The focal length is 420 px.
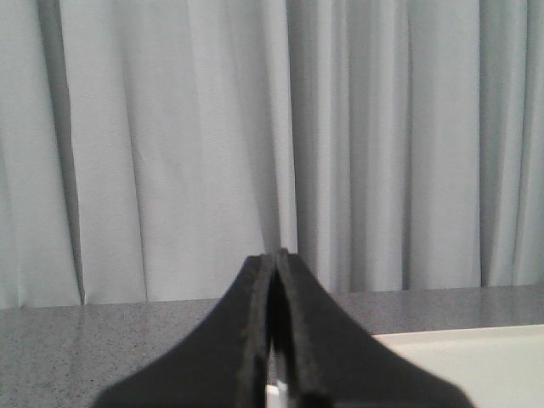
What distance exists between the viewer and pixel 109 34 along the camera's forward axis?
0.594 metres

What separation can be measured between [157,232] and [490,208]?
1.812 ft

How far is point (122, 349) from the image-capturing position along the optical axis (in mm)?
462

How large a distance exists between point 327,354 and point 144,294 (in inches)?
24.06

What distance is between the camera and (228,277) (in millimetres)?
643

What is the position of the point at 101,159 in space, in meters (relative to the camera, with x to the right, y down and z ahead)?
(-0.244, -0.037, 0.598)

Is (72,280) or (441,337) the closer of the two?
(441,337)

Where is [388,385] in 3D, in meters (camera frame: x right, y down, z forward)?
(0.016, 0.028, 0.059)

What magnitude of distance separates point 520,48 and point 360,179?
338 mm

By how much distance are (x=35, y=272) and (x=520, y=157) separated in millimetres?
784

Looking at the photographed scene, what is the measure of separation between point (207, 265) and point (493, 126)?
53.0cm

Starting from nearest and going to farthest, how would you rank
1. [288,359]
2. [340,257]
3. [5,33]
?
[288,359] < [5,33] < [340,257]

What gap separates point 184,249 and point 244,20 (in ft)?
1.187

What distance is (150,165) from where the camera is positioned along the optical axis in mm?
634

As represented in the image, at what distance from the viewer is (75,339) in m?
0.492

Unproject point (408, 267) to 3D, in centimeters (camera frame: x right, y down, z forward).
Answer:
(23.5, 14.2, 72.5)

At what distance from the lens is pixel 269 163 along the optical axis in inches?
26.01

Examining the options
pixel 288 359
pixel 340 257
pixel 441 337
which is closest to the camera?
pixel 288 359

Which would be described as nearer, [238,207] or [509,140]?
[238,207]

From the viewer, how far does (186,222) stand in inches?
25.07

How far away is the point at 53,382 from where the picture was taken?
393 mm

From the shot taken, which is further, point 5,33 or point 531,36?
point 531,36

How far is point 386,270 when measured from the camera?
26.87 inches
